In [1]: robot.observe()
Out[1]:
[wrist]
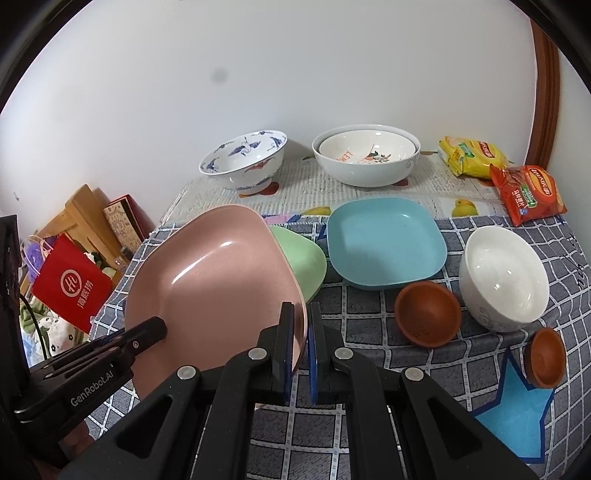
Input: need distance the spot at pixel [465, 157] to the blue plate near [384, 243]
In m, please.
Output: 0.266 m.
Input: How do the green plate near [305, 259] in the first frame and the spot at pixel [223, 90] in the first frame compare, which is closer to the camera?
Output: The green plate near [305, 259] in the first frame.
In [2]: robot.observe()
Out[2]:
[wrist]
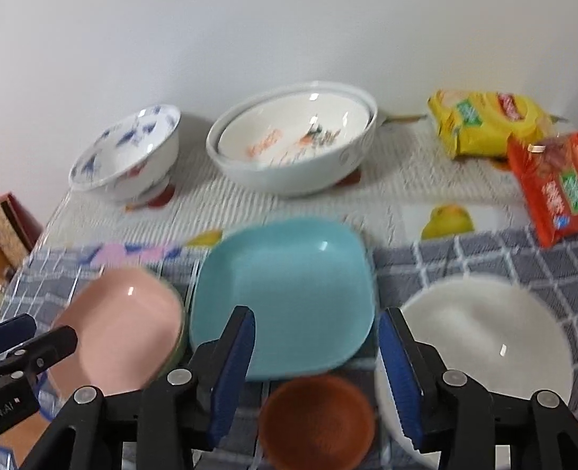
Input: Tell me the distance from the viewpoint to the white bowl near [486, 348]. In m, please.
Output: 0.181 m.
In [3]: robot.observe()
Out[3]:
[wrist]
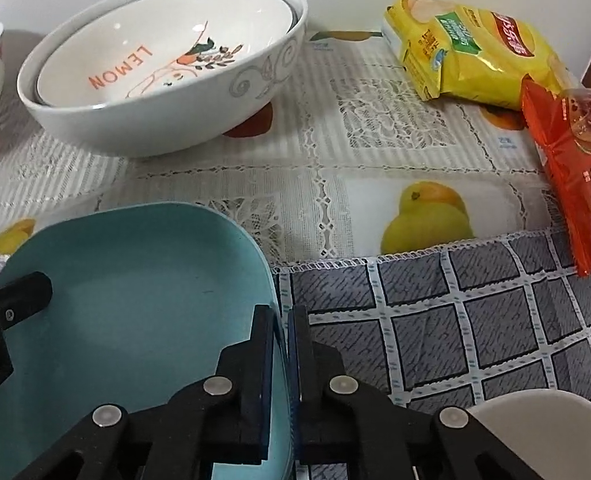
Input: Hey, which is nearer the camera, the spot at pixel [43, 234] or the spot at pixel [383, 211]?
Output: The spot at pixel [43, 234].
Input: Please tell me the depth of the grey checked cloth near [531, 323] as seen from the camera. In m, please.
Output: 0.147 m.
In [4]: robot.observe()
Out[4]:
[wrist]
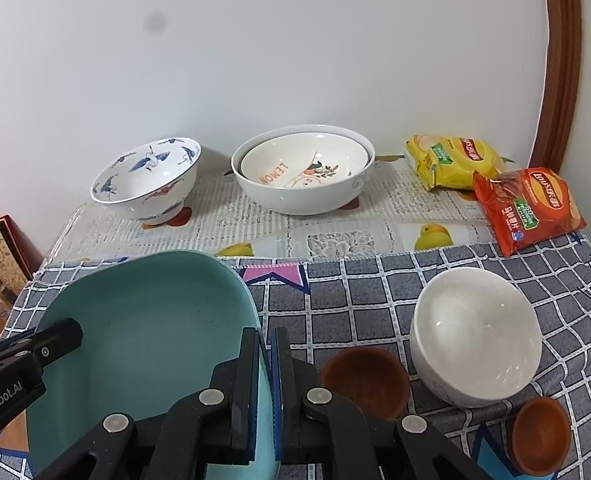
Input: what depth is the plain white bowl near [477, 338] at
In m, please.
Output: 0.234 m.
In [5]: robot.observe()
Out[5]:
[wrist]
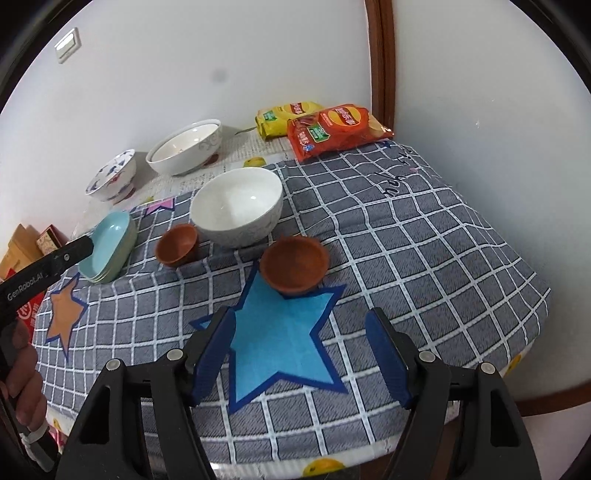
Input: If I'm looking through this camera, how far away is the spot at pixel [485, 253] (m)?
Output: 0.227 m.
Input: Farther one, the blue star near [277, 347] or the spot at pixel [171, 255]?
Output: The spot at pixel [171, 255].
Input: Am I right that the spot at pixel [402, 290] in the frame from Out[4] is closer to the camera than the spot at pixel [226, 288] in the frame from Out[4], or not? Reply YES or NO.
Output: NO.
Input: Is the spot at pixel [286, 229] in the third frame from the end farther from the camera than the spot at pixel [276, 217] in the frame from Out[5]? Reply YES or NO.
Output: NO.
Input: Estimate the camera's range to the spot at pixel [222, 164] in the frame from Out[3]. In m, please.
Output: 0.199 m.
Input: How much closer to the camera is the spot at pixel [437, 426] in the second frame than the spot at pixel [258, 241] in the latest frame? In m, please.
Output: 0.233 m.
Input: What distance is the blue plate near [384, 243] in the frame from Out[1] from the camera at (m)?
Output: 0.282 m.
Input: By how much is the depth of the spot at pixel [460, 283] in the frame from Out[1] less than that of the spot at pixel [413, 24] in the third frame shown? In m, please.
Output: 0.038 m.
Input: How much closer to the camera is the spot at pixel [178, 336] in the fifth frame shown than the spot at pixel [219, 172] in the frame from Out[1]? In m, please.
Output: 0.216 m.
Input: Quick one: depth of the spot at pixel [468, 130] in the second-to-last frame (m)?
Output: 0.495 m.
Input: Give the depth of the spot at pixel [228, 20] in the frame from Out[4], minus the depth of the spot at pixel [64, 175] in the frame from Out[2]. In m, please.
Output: -0.191 m.
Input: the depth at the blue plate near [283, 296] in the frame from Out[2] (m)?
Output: 0.276 m.
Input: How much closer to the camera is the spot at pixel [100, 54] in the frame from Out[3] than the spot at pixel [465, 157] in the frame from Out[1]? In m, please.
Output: 0.093 m.
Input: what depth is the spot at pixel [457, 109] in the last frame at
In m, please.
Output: 0.311 m.
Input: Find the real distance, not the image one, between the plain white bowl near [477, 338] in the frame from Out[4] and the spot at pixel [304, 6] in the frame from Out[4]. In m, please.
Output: 0.477 m.
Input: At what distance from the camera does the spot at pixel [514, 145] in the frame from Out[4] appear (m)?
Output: 0.512 m.
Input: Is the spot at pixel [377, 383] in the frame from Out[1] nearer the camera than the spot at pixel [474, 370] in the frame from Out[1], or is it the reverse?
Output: The spot at pixel [377, 383] in the frame from Out[1].
